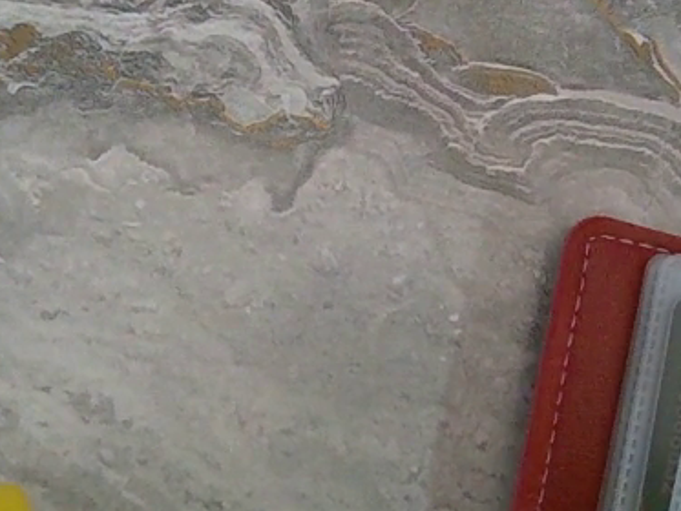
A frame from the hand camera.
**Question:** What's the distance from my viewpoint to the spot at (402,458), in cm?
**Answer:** 11.3

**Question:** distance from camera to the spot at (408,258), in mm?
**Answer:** 116

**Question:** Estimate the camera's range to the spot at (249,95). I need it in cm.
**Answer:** 11.9

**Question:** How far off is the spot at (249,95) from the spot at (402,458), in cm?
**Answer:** 6.4

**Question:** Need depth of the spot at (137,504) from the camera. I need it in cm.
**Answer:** 11.3

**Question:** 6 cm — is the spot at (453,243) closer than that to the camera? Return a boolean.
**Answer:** False

